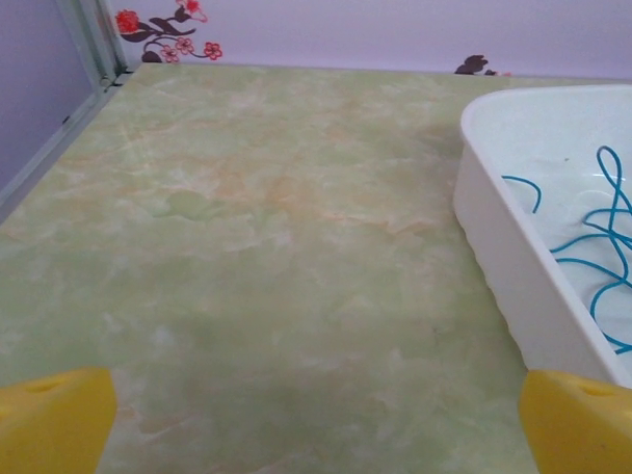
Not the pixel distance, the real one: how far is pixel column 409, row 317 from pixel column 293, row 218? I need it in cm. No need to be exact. 10 cm
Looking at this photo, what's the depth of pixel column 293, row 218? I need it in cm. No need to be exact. 26 cm
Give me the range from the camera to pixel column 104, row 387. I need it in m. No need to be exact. 0.09 m
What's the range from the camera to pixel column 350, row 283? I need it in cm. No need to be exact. 23 cm
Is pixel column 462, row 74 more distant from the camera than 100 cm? no
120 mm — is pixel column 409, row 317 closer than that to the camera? no
